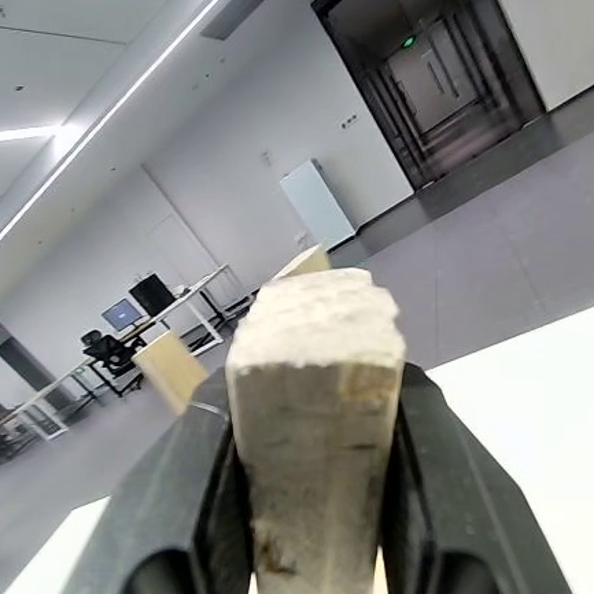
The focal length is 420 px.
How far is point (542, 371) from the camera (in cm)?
39.6
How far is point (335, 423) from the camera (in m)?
0.063
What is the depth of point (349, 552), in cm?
7.2
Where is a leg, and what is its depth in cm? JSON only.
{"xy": [317, 398], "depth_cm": 6.1}
